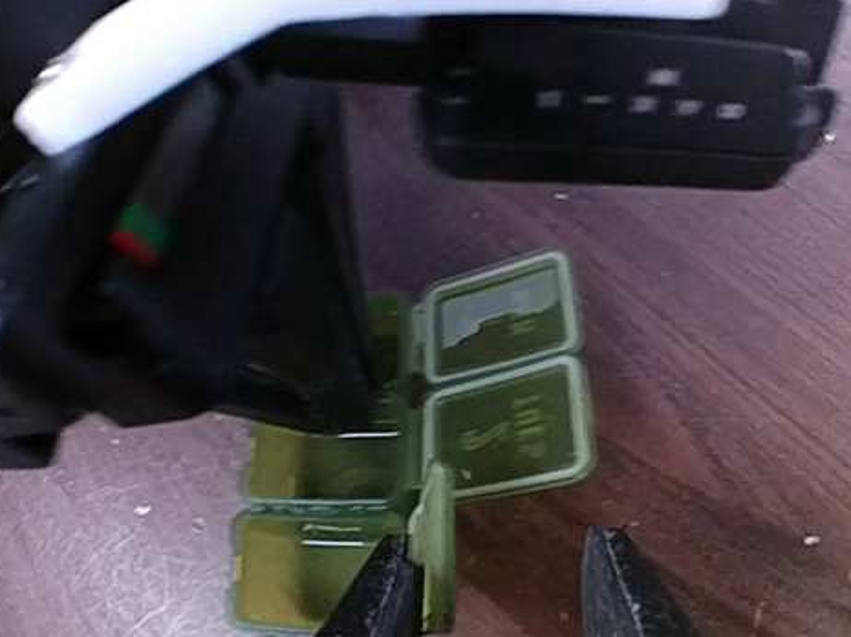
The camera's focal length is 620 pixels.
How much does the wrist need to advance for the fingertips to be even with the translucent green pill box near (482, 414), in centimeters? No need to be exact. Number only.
4
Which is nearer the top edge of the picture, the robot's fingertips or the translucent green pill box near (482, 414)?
the translucent green pill box near (482, 414)
